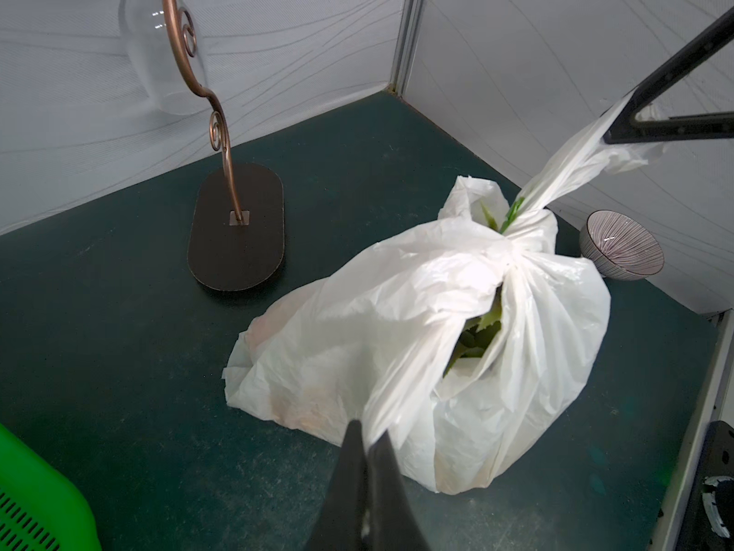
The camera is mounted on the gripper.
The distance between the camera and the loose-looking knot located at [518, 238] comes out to 0.13 m.
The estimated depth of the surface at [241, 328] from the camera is 0.37 m.
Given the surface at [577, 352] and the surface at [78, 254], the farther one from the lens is the surface at [78, 254].
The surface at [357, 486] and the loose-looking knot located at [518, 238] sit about 0.11 m from each other.
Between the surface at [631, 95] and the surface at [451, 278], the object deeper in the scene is the surface at [631, 95].
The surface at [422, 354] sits 0.10 m from the camera.
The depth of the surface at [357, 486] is 0.07 m.
